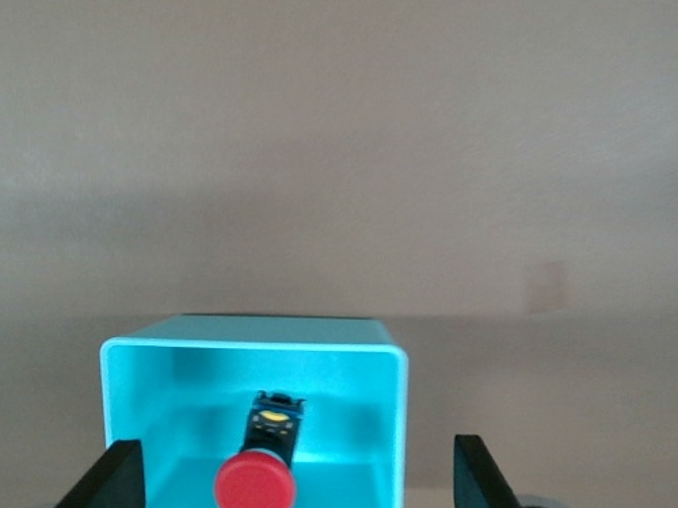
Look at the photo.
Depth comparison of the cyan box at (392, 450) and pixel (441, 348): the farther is pixel (441, 348).
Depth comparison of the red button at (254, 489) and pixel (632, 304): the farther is pixel (632, 304).
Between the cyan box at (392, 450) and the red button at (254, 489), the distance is 6.9 centimeters.
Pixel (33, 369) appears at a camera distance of 32.1 centimeters.
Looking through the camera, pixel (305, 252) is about 30.5 centimeters away.
